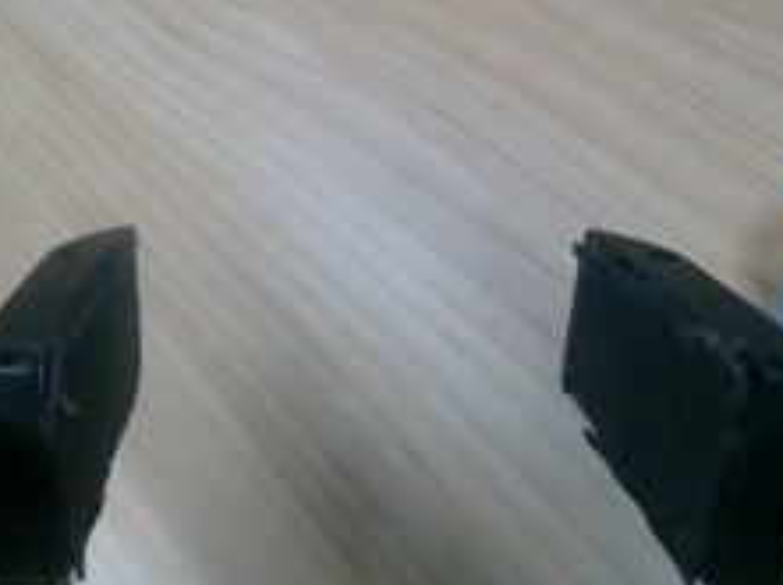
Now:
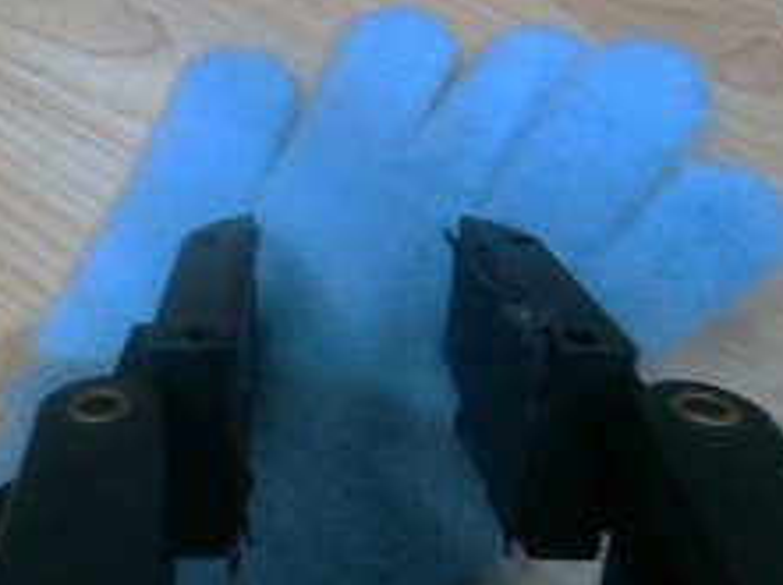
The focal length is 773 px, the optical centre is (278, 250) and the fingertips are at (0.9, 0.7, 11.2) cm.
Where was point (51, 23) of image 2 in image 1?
[738, 10]
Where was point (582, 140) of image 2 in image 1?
out of view
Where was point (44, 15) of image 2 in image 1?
[730, 5]
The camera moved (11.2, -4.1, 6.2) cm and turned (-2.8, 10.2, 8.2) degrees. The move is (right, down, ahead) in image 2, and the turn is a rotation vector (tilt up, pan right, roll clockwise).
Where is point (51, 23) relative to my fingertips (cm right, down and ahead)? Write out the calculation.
Same point in image 1: (738, 10)
Lens distortion: small
Corrected for the turn = (738, 10) rotated by (2.8, -10.2, -8.2) degrees = (537, -61)
Disparity in x = 537 - 51 = 486 px
Pixels from centre = 537 - 278 = 259 px
Depth = (focal length * move right - pixels from centre * move ahead) / disparity = (773 * 11.2 - 259 * 6.2) / 486 = (8657.6 - 1605.8) / 486 = 7051.8 / 486 = 14.5 cm
Right of the camera = (x - centre x) * depth / focal length = (51 - 278) * 14.5 / 773 = -4.3 cm
Down from the camera = (y - centre y) * depth / focal length = (23 - 250) * 14.5 / 773 = -4.3 cm
From the fingertips = (right, down, depth) - fingertips = (-4.3, -4.3, 14.5) - (0.9, 0.7, 11.2) = (-5.2, -5.0, 3.3) cm
Between the fingers? no
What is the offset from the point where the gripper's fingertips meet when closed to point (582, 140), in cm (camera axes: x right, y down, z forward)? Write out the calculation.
Same point in image 1: out of view, so can't triangulate
Depth ≈ 10.7 cm
Right of the camera = (x - centre x) * depth / focal length = (582 - 278) * 10.7 / 773 = 4.2 cm
Down from the camera = (y - centre y) * depth / focal length = (140 - 250) * 10.7 / 773 = -1.5 cm
From the fingertips = (right, down, depth) - fingertips = (4.2, -1.5, 10.7) - (0.9, 0.7, 11.2) = (3.3, -2.2, -0.5) cm
Between the fingers? no
